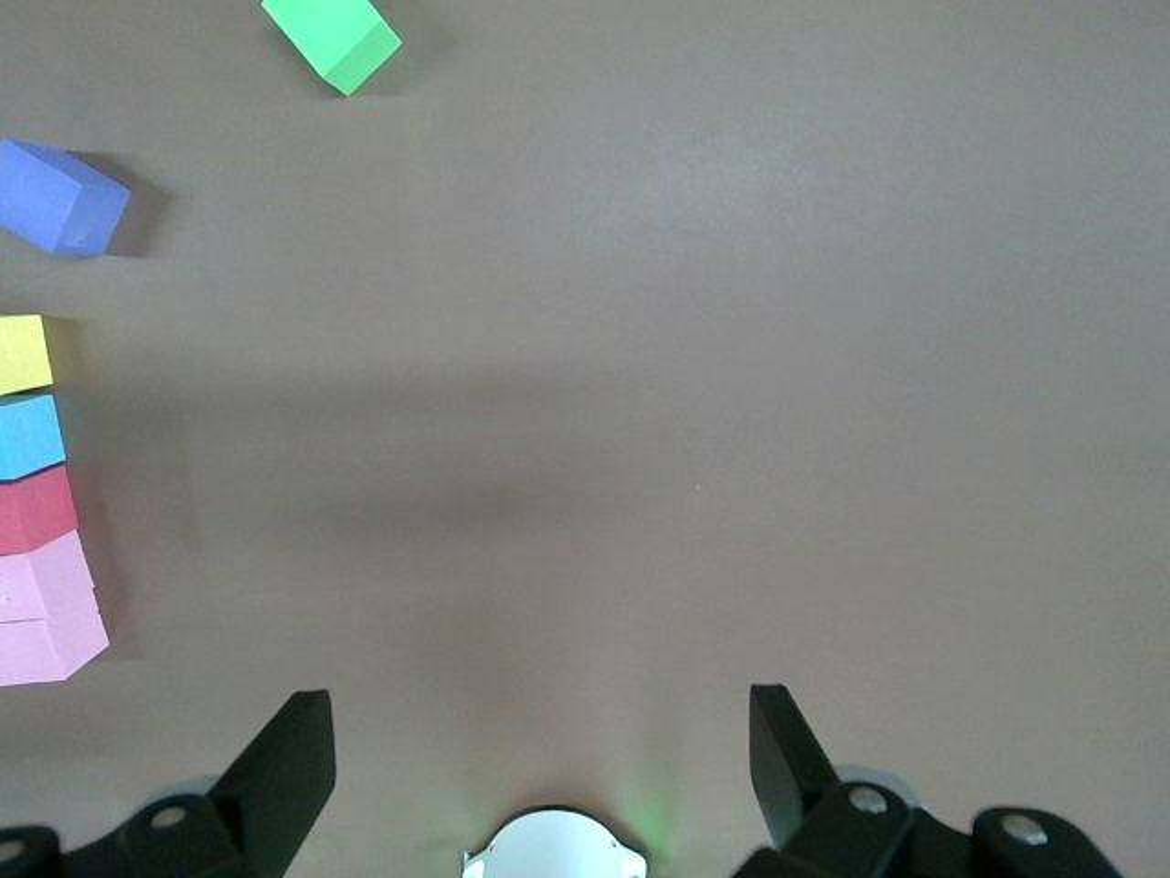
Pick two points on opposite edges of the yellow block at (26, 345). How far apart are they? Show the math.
True size: about 6.1 cm
Edge pixels: (26, 315), (26, 390)
Size in pixels = 390 - 315 = 75 px
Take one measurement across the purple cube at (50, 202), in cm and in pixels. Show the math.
True size: about 7.5 cm
Edge pixels: (32, 243), (71, 156)
Size in pixels = sqrt((71 - 32)^2 + (243 - 156)^2) = 95 px
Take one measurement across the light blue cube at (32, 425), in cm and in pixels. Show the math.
True size: about 6.7 cm
Edge pixels: (32, 394), (32, 472)
Size in pixels = 472 - 394 = 78 px
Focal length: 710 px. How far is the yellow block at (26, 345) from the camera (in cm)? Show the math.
Depth = focal length * true size / size in pixels = 710 * 6.1 / 75 = 57.7 cm
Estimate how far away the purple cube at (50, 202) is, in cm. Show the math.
Depth = focal length * true size / size in pixels = 710 * 7.5 / 95 = 56.1 cm
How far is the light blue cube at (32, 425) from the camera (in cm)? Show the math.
Depth = focal length * true size / size in pixels = 710 * 6.7 / 78 = 61.0 cm
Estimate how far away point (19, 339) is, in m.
0.567
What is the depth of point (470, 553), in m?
0.654
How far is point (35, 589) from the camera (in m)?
0.597
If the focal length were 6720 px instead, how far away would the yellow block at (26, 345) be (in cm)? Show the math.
Depth = focal length * true size / size in pixels = 6720 * 6.1 / 75 = 546.6 cm
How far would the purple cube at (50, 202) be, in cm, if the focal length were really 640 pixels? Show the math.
Depth = focal length * true size / size in pixels = 640 * 7.5 / 95 = 50.5 cm
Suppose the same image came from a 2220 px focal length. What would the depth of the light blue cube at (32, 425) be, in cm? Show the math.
Depth = focal length * true size / size in pixels = 2220 * 6.7 / 78 = 190.7 cm
